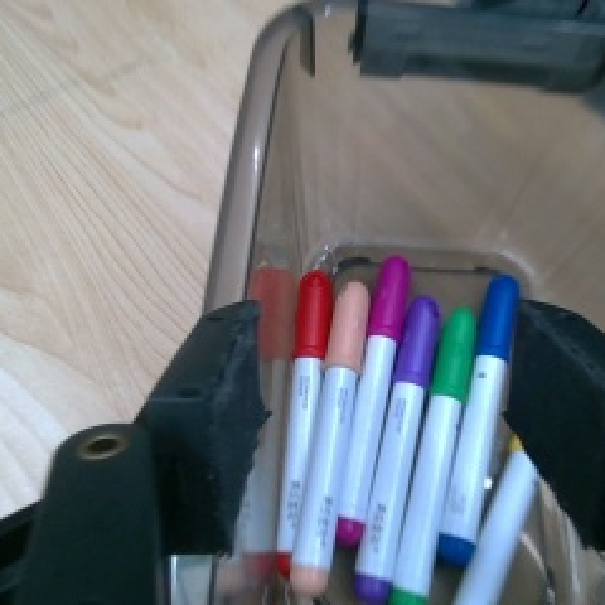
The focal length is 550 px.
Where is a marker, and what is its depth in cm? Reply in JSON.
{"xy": [394, 278], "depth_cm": 26.7}
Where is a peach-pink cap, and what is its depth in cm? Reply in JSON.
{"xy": [354, 298], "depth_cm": 25.8}
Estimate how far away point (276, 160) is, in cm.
17.2
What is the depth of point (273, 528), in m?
0.219
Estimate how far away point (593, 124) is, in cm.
22.1
